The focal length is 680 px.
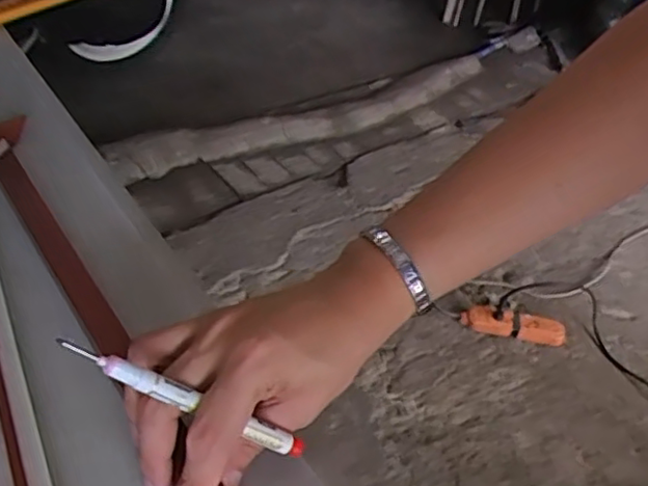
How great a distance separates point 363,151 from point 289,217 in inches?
16.24

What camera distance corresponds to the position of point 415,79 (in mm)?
2368

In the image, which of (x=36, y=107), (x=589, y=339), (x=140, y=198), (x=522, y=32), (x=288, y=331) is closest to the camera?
(x=288, y=331)

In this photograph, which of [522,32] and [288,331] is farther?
[522,32]

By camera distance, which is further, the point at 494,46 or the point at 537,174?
the point at 494,46

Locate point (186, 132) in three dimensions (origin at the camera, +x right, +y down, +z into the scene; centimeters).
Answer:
(-37.8, -30.4, 188.4)

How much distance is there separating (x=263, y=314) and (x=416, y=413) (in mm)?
1016

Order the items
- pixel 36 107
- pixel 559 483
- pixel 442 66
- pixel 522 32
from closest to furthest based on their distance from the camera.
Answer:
pixel 36 107
pixel 559 483
pixel 442 66
pixel 522 32

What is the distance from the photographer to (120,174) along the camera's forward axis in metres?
1.783

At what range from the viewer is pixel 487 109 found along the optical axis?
2.297m

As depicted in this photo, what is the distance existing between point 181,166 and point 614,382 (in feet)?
3.786

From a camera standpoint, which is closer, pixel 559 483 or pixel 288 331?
pixel 288 331

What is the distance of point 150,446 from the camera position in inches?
12.97

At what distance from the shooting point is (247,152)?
74.40 inches

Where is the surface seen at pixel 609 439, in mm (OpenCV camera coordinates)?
(541, 374, 1300)

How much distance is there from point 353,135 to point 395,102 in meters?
0.261

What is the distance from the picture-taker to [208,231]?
1657mm

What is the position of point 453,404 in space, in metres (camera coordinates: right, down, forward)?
(0.250, 0.312, 1.323)

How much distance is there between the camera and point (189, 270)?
1.519 meters

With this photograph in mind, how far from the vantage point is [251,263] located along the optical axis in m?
1.563

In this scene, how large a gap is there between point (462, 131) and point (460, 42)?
0.666 m

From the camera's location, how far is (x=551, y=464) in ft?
4.081

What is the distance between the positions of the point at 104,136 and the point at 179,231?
1.381 ft
